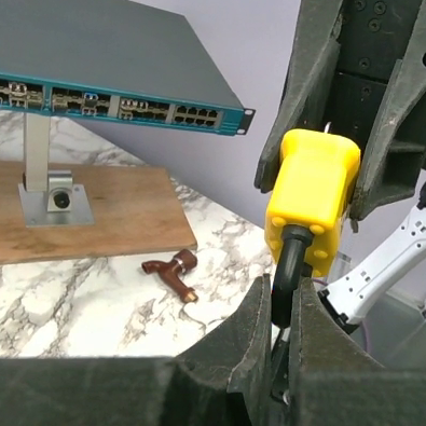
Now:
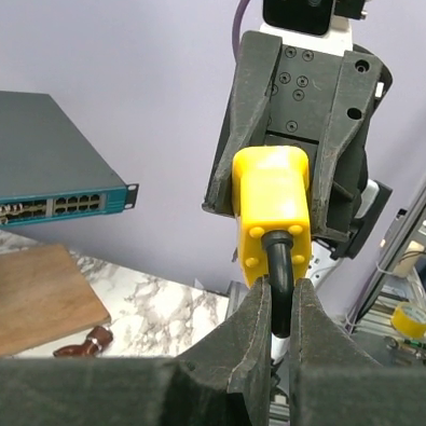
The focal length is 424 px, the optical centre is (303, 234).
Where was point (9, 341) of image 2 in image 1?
[106, 243]
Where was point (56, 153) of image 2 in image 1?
[184, 66]
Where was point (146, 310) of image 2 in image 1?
[230, 247]
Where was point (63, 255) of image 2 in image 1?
[164, 179]
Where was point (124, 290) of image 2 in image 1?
[213, 224]
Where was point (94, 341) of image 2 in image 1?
[179, 262]
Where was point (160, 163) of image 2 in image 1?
[272, 104]
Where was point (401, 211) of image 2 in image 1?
out of view
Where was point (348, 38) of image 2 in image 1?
out of view
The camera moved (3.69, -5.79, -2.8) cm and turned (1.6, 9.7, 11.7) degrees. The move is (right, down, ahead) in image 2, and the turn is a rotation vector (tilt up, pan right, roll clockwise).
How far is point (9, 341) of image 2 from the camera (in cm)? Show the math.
Same point in image 1: (106, 243)
Lens distortion: too large to triangulate
Depth ≈ 66.0 cm
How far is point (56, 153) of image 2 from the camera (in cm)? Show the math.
Same point in image 1: (184, 66)
Lens distortion: small
With the camera's turn undone = (184, 66) rotated by (-1.6, -9.7, -11.7) degrees = (71, 105)
Shift in y = 105 - 153 = -48 px
Pixels from centre = 105 - 234 = -129 px
Depth = (focal length · move down - pixels from centre · move ahead) / shift = (424 · (-5.79) - (-129) · (-2.8)) / (-48) = (-2454.96 - 361.2) / (-48) = -2816.16 / (-48) = 58.7 cm
